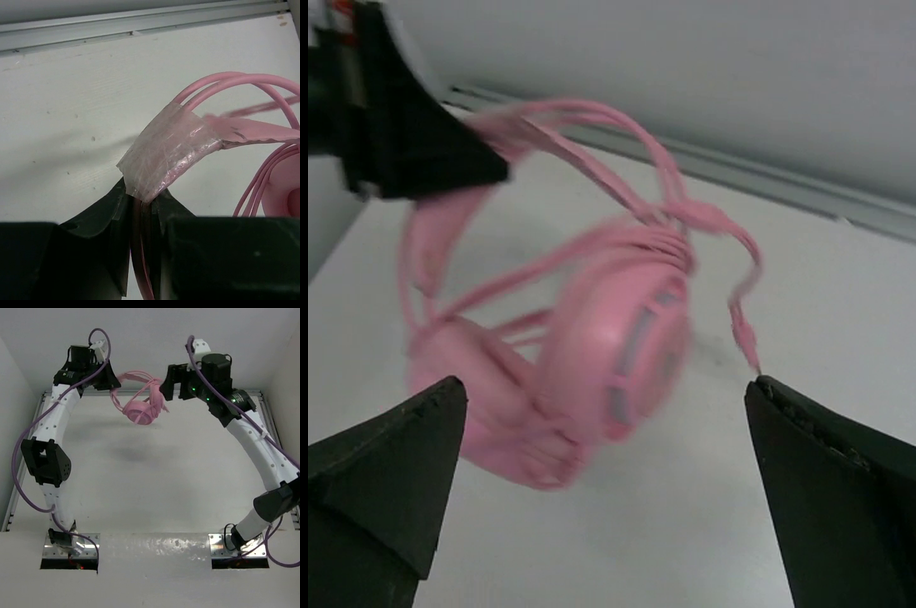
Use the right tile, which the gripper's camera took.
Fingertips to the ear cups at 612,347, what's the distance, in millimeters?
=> 59mm
